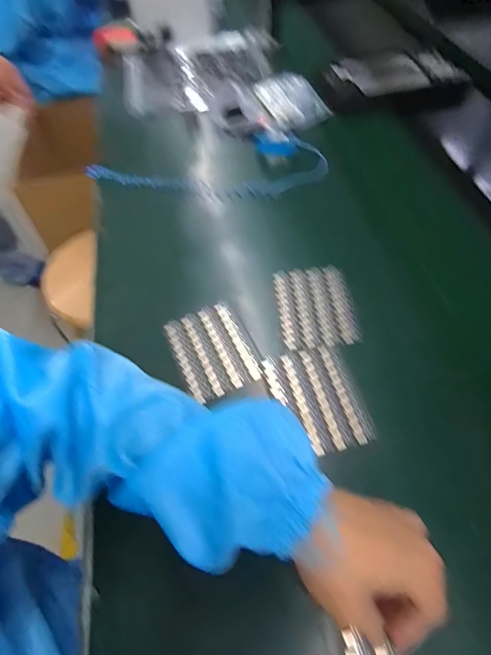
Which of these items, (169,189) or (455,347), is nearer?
(455,347)

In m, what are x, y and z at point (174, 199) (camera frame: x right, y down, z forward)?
(-0.103, -0.186, 0.538)

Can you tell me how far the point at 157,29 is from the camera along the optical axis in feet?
2.52

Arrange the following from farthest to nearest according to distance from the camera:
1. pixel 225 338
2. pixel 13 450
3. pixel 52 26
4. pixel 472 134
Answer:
1. pixel 52 26
2. pixel 472 134
3. pixel 225 338
4. pixel 13 450

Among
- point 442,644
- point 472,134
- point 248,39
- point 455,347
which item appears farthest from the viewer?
point 472,134

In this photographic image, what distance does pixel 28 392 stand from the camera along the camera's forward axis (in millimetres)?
232

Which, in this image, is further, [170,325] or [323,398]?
[170,325]

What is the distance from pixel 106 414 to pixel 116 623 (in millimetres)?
276

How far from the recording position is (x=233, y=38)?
759 mm

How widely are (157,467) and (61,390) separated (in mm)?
82

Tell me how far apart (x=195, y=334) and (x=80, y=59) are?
104.6 centimetres

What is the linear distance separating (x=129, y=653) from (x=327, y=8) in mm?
1394

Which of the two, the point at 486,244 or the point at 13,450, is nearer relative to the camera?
the point at 13,450

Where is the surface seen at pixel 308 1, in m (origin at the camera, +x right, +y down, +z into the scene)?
(0.175, -0.908, 1.034)

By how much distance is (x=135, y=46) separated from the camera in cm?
78.0

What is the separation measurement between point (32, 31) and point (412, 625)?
1332 mm

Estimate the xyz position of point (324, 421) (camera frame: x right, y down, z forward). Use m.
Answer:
(0.073, 0.087, 0.341)

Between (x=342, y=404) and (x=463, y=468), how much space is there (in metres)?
0.17

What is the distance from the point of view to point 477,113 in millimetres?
829

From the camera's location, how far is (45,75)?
39.42 inches

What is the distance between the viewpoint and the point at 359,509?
0.23m

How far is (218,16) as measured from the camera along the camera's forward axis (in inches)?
30.12

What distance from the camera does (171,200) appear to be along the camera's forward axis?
538 mm
